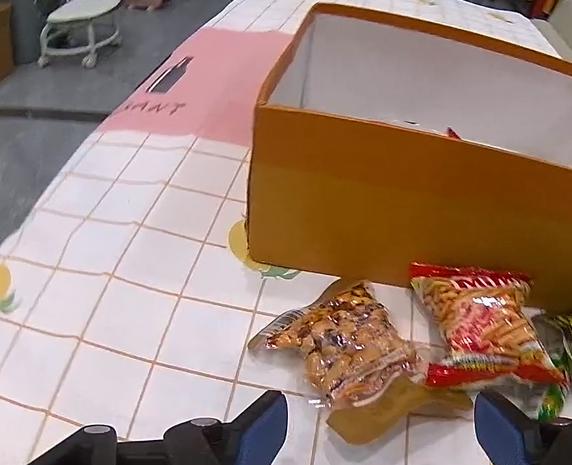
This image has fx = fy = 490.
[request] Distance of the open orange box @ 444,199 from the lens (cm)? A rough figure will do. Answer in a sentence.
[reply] The camera is separated from the open orange box @ 444,199 by 26 cm.
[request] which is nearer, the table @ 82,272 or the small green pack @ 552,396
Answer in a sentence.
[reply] Measured from the camera, the closer of the table @ 82,272 and the small green pack @ 552,396 is the small green pack.
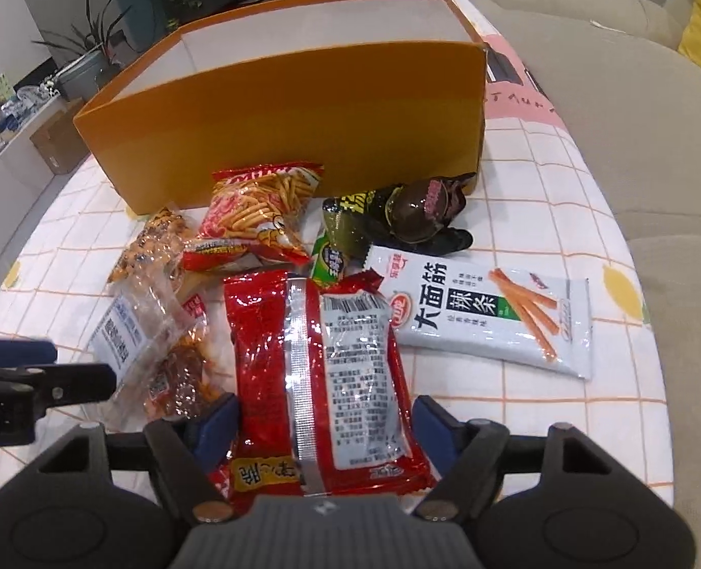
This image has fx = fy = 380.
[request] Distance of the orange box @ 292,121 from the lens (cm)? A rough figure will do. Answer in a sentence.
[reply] The camera is separated from the orange box @ 292,121 by 22 cm.
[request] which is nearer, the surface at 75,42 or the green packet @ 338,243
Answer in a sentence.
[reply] Measured from the camera, the closer of the surface at 75,42 and the green packet @ 338,243 is the green packet @ 338,243.
